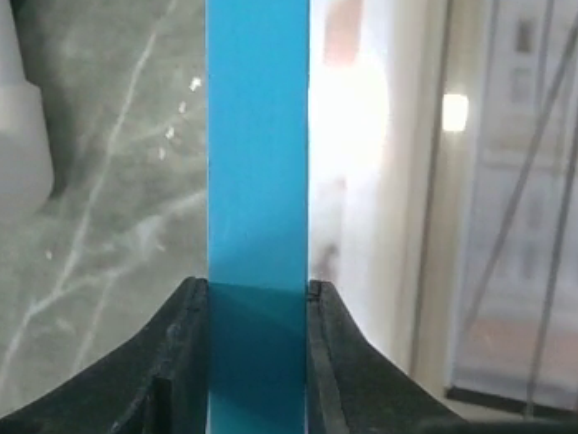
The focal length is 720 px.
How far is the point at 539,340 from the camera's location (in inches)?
8.96

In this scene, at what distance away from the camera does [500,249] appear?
0.228 m

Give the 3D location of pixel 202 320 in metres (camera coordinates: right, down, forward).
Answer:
(-0.014, 0.017, 0.118)

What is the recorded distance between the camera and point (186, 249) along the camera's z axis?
0.881ft

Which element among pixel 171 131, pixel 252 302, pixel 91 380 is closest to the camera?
pixel 91 380

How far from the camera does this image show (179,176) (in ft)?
0.871

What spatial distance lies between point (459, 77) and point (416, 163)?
30 mm

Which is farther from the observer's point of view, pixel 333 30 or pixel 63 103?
pixel 63 103

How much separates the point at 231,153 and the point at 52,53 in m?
0.185

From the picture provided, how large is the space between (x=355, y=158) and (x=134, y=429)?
0.177 meters

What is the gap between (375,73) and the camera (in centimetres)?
23.6

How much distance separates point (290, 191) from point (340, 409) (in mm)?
49

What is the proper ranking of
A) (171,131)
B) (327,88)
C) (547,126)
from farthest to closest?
1. (171,131)
2. (327,88)
3. (547,126)

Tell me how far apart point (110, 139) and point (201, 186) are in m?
0.042

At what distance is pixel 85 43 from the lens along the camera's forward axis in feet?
0.893

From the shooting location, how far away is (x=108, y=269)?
11.09 inches

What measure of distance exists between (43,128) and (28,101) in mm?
12

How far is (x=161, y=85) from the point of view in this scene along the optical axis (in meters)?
0.264

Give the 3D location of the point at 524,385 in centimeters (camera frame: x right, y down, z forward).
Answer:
(7.5, 5.4, 23.1)

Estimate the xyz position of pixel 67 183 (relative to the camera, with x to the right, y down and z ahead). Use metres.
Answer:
(-0.088, -0.014, 0.283)

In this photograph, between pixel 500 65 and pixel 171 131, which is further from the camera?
pixel 171 131

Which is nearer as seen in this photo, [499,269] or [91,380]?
[91,380]

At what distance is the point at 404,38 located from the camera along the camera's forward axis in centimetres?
23.1
